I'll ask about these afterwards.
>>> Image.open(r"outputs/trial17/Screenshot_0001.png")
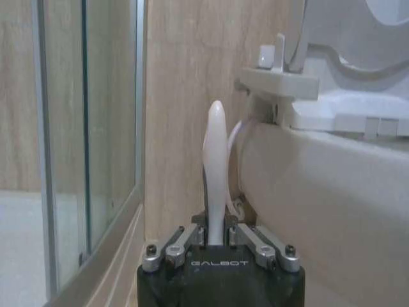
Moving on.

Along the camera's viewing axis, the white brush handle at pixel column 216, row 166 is 17.5 centimetres out.
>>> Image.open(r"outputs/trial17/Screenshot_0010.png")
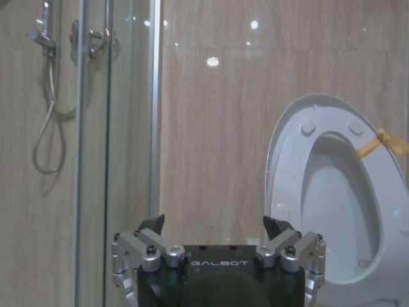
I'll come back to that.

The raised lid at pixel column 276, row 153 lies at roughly 60.5 centimetres from the camera.
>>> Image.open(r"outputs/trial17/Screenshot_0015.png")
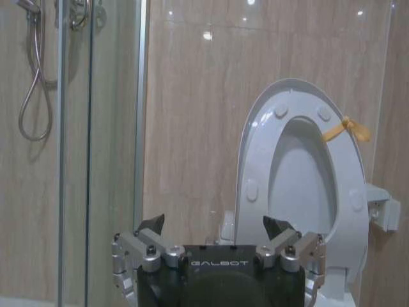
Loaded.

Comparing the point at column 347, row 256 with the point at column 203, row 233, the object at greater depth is the point at column 203, row 233.
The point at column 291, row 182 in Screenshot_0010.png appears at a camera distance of 57.5 centimetres.
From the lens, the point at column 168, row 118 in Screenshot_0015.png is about 100.0 centimetres away.
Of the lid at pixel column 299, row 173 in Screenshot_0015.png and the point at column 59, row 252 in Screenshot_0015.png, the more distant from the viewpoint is the lid at pixel column 299, row 173 in Screenshot_0015.png.
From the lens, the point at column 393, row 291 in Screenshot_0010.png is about 53.1 centimetres away.
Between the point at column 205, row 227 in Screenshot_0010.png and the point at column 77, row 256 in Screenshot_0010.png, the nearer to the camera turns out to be the point at column 77, row 256 in Screenshot_0010.png.
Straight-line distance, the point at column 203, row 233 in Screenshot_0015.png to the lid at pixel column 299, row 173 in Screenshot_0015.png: 50.9 centimetres.
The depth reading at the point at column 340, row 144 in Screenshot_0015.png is 61.6 centimetres.
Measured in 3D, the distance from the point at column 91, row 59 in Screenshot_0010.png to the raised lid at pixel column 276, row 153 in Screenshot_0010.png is 54.9 centimetres.
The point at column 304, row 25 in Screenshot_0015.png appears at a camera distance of 94.0 centimetres.
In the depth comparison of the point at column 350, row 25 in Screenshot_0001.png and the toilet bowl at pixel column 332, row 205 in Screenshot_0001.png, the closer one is the toilet bowl at pixel column 332, row 205 in Screenshot_0001.png.
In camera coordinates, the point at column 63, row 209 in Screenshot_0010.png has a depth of 94.5 centimetres.
